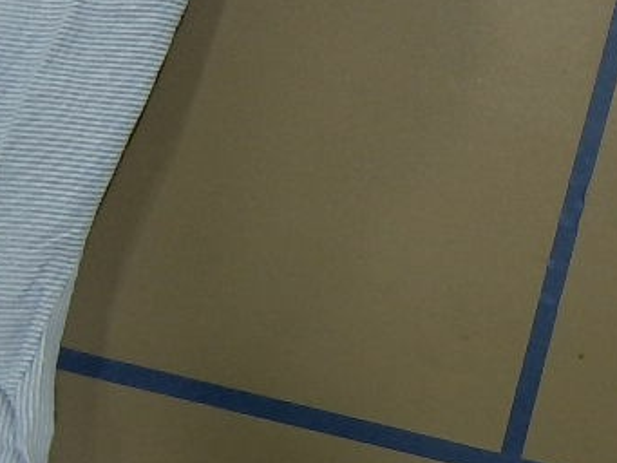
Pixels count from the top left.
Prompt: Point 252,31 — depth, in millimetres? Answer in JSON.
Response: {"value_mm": 386}

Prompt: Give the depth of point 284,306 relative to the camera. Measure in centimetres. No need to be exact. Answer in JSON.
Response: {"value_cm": 38}

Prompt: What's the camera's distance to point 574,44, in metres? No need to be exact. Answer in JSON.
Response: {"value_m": 0.38}

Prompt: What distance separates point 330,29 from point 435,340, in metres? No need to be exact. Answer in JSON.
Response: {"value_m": 0.15}

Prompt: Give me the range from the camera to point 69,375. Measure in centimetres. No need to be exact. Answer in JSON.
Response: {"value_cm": 38}

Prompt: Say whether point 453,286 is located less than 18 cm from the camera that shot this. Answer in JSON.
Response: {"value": false}

